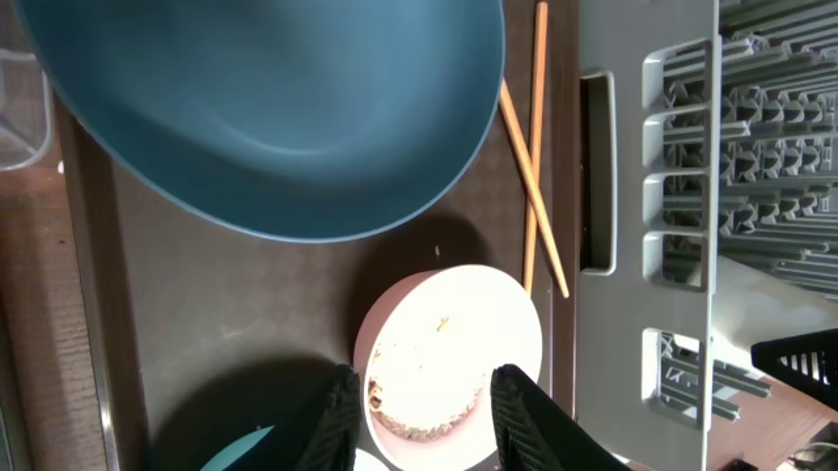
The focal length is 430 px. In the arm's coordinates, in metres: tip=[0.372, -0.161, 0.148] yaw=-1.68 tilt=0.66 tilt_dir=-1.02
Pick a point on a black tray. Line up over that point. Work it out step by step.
Black tray: at (225, 309)
Where the gripper would land: (270, 281)
Error right in the picture ~ -0.022 m
Error up in the picture ~ -0.012 m
Picture right, in the arm's axes = (cos(yaw), sin(yaw)) = (cos(-1.68), sin(-1.68)) = (-0.109, -0.994)
Picture up, in the arm's axes = (-sin(yaw), cos(yaw)) = (0.994, -0.109)
Move = error right * picture right + error up * picture up = -0.022 * (-0.109, -0.994) + (-0.012) * (0.994, -0.109) = (-0.010, 0.023) m
Goal = tip + move = (0.372, -0.161) + (-0.010, 0.023) = (0.362, -0.138) m
Distance to move = sqrt((-0.010)**2 + 0.023**2) = 0.025 m
Already lined up (within 0.02 m)? 0.025 >= 0.02, so no
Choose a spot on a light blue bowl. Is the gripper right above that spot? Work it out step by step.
Light blue bowl: at (295, 111)
Where the gripper would land: (270, 281)
Error right in the picture ~ 0.013 m
Error up in the picture ~ 0.089 m
Picture right, in the arm's axes = (cos(yaw), sin(yaw)) = (cos(-1.68), sin(-1.68)) = (-0.109, -0.994)
Picture up, in the arm's axes = (-sin(yaw), cos(yaw)) = (0.994, -0.109)
Move = error right * picture right + error up * picture up = 0.013 * (-0.109, -0.994) + 0.089 * (0.994, -0.109) = (0.087, -0.023) m
Goal = tip + move = (0.372, -0.161) + (0.087, -0.023) = (0.459, -0.184) m
Distance to move = sqrt(0.087**2 + (-0.023)**2) = 0.090 m
Lined up (within 0.02 m)? 0.090 >= 0.02, so no
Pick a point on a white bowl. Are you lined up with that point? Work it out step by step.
White bowl: at (469, 293)
Where the gripper would land: (270, 281)
Error right in the picture ~ 0.114 m
Error up in the picture ~ -0.013 m
Picture right, in the arm's axes = (cos(yaw), sin(yaw)) = (cos(-1.68), sin(-1.68)) = (-0.109, -0.994)
Picture up, in the arm's axes = (-sin(yaw), cos(yaw)) = (0.994, -0.109)
Move = error right * picture right + error up * picture up = 0.114 * (-0.109, -0.994) + (-0.013) * (0.994, -0.109) = (-0.025, -0.112) m
Goal = tip + move = (0.372, -0.161) + (-0.025, -0.112) = (0.347, -0.273) m
Distance to move = sqrt((-0.025)**2 + (-0.112)**2) = 0.115 m
Lined up (within 0.02 m)? 0.115 >= 0.02, so no
